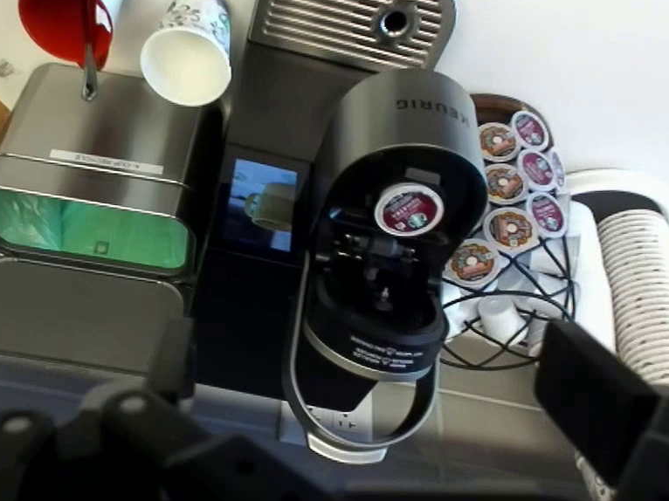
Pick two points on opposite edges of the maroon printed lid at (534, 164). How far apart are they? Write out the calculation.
True size ≈ 4.8 cm
Edges: (527, 150), (546, 190)
Size in the image = √((546 − 527)² + (190 − 150)²) = 44 px
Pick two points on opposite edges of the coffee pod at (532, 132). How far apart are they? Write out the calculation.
True size ≈ 5.1 cm
Edges: (520, 111), (542, 150)
Size in the image = √((542 − 520)² + (150 − 111)²) = 45 px
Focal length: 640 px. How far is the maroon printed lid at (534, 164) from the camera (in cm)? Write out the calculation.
Distance = focal length × true size ÷ size in the image = 640 × 4.8 ÷ 44 = 69.8 cm
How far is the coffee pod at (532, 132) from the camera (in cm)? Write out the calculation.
Distance = focal length × true size ÷ size in the image = 640 × 5.1 ÷ 45 = 72.5 cm
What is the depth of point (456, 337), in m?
0.75
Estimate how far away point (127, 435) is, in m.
0.11
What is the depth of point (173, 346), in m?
0.14
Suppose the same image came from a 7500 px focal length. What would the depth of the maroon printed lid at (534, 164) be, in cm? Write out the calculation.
Distance = focal length × true size ÷ size in the image = 7500 × 4.8 ÷ 44 = 818.2 cm
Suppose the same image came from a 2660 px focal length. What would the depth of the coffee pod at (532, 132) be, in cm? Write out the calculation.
Distance = focal length × true size ÷ size in the image = 2660 × 5.1 ÷ 45 = 301.5 cm
